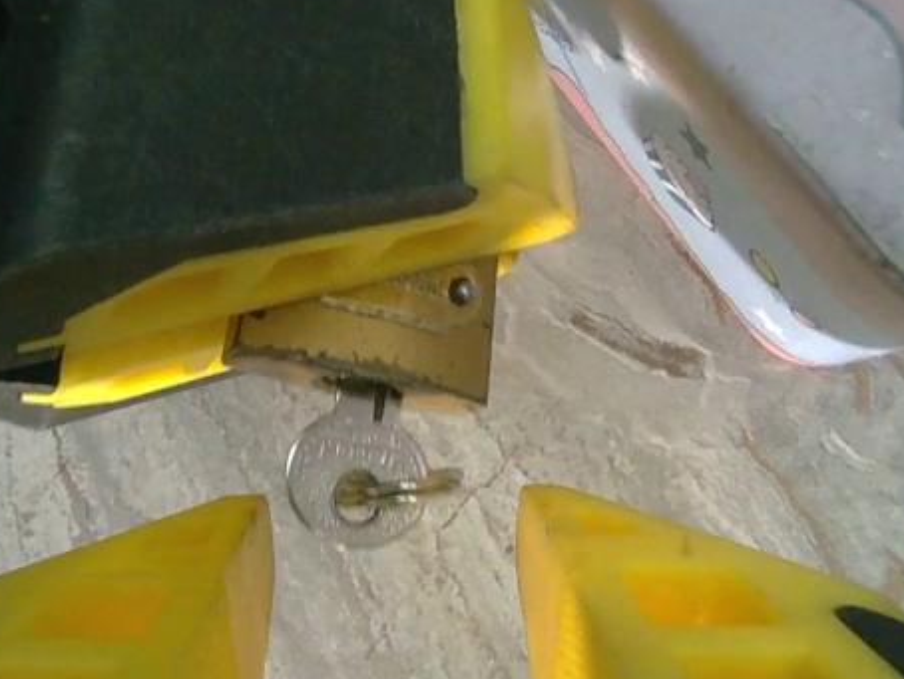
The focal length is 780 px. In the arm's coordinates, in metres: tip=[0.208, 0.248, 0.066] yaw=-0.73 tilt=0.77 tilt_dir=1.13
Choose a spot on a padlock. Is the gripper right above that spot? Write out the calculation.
Padlock: pixel (369, 341)
Going straight down, the gripper lands at: (468, 505)
Gap right in the image ~ 0.003 m
Gap up in the image ~ 0.020 m
Image right, in the arm's axes = (cos(yaw), sin(yaw)) = (cos(-0.73), sin(-0.73)) = (0.745, -0.667)
Image up, in the arm's axes = (-sin(yaw), cos(yaw)) = (0.667, 0.745)
Move = gap right * image right + gap up * image up = 0.003 * (0.745, -0.667) + 0.020 * (0.667, 0.745) = (0.016, 0.013) m
Target = tip + move = (0.208, 0.248) + (0.016, 0.013) = (0.224, 0.261) m
Length of the move = sqrt(0.016**2 + 0.013**2) = 0.021 m
Lined up (within 0.02 m)? 0.021 >= 0.02, so no
